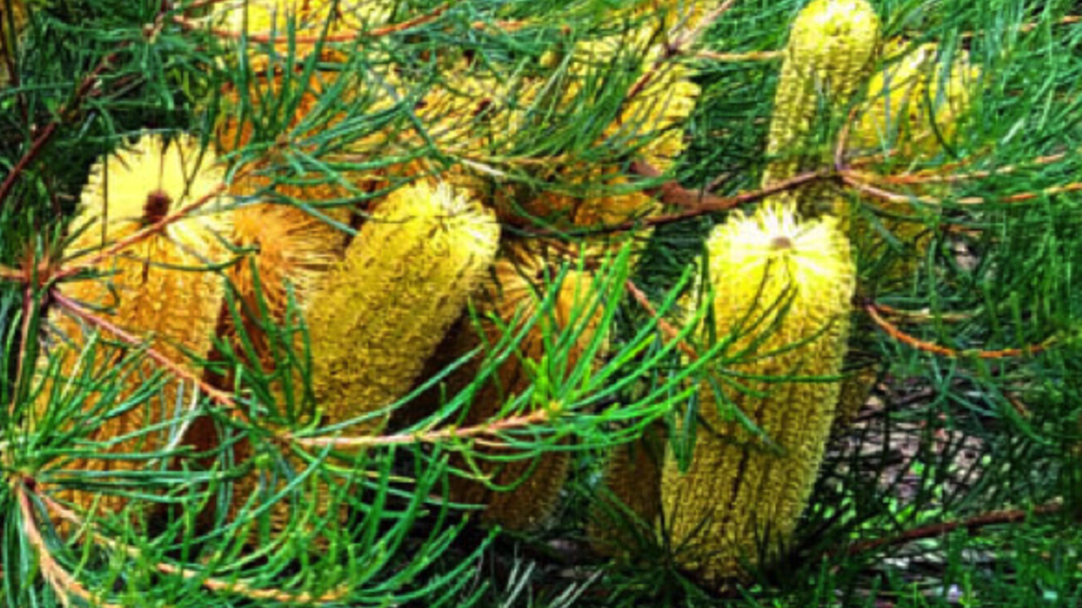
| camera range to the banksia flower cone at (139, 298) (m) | 1.390 |
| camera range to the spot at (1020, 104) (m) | 1.499 |
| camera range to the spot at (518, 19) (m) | 1.432 |
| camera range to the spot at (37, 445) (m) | 1.301 |
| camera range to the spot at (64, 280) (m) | 1.387 |
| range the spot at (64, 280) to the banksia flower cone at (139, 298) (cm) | 3.2 |
